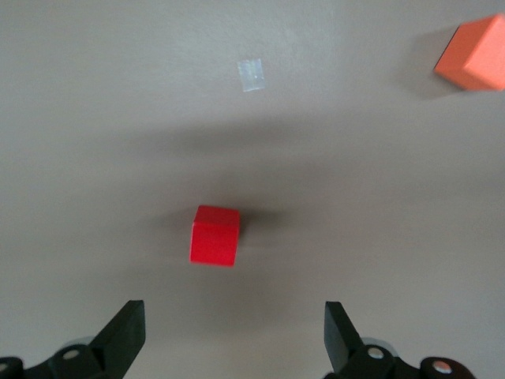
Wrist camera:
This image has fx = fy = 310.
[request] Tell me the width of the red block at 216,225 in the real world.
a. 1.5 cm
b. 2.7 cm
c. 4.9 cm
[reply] c.
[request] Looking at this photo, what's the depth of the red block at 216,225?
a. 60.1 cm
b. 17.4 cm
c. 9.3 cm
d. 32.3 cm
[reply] d.
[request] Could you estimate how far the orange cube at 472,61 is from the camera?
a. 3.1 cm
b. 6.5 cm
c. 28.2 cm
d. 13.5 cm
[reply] c.
